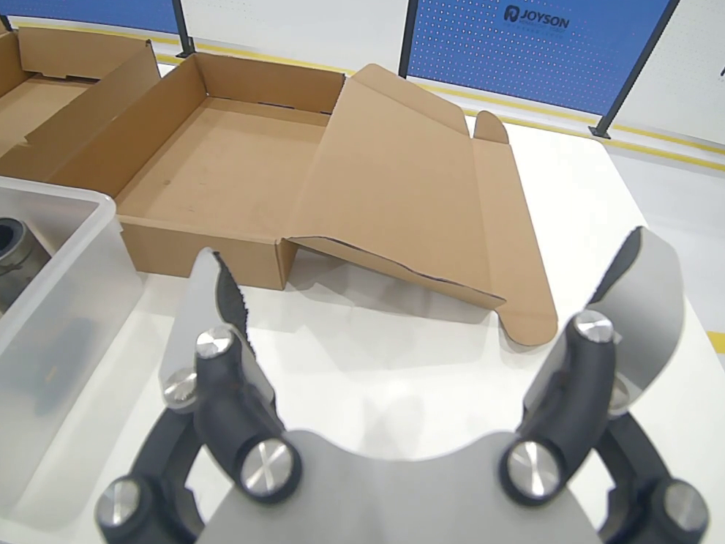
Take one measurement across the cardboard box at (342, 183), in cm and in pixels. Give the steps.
Physical size ≈ 47.7 cm
Endpoints: (97, 136), (530, 220)
Size in pixels = √((530 − 97)² + (220 − 136)²) = 441 px
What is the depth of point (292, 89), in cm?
50.3
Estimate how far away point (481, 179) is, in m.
0.466
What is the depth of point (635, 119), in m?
2.376
